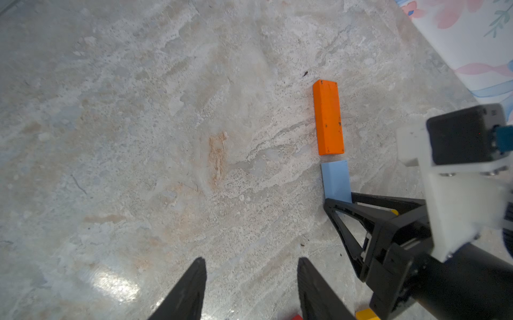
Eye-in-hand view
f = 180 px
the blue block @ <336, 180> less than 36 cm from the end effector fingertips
Yep.

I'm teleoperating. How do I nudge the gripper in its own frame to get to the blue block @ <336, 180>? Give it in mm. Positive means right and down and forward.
(100, 27, 121)

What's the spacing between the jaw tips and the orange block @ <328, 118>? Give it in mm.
188

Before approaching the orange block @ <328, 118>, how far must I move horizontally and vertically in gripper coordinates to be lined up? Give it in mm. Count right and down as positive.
(94, -34)

